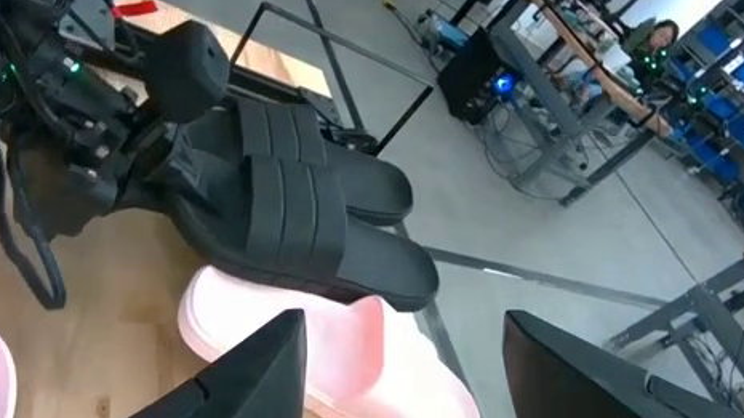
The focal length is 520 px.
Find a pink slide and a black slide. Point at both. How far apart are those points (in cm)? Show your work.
Pink slide: at (388, 391), depth ≈ 36.4 cm
Black slide: at (260, 215), depth ≈ 39.6 cm
Gap in the image plane ≈ 15.7 cm
Depth gap = 39.6 - 36.4 = 3.2 cm
Distance = sqrt(gap in the image plane^2 + depth gap^2) = sqrt(15.7^2 + 3.2^2) = 16.0 cm
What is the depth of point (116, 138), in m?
0.30
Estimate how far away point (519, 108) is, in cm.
360.5
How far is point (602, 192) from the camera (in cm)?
428.9
